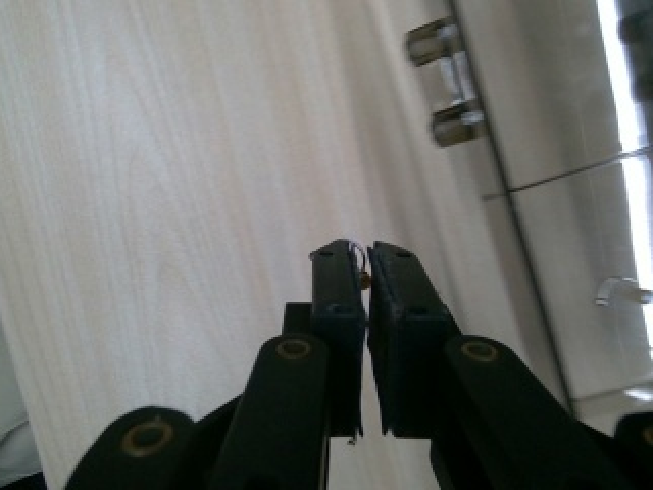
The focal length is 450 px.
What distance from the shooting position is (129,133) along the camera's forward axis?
0.168m

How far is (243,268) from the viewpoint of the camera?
0.171 meters

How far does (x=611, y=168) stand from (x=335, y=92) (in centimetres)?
11.0

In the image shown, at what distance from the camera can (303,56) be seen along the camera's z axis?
0.556 feet

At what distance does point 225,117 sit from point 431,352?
13.0 cm

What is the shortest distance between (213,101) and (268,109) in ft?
0.070

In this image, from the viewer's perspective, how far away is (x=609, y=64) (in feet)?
0.563

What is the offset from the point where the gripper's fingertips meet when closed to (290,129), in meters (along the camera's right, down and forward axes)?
(-0.020, -0.051, 0.058)

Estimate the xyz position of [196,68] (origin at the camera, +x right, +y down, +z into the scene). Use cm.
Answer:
(-5.0, -6.8, 16.9)

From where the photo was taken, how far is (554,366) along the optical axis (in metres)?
0.175

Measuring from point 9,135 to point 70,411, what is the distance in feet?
0.360

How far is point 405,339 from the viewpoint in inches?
2.82

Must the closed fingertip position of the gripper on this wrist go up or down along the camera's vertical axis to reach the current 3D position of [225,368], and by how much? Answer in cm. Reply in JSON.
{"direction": "down", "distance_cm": 4.2}

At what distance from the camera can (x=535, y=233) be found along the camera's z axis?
173 millimetres

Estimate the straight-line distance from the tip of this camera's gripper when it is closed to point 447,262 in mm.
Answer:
73

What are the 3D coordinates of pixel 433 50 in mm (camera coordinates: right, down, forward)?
(30, -55, 126)

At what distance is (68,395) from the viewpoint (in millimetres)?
170

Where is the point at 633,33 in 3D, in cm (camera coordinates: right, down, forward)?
(11.7, -8.1, 17.1)

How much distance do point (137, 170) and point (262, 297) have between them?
68 millimetres

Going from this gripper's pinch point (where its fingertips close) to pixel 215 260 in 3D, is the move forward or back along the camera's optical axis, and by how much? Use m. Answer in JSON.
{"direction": "forward", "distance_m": 0.058}

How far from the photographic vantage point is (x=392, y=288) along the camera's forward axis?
0.258 feet

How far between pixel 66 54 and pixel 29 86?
19 mm
